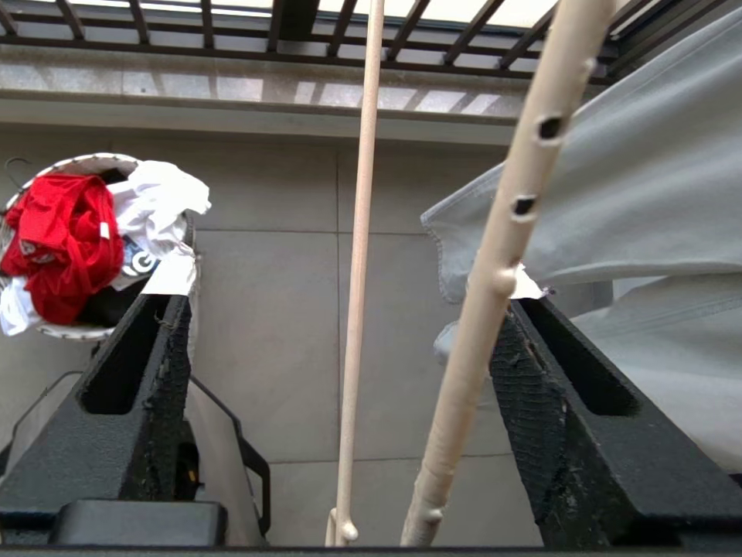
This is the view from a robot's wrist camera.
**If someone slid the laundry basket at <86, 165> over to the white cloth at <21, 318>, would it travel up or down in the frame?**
Down.

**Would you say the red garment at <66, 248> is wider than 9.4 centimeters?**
Yes.

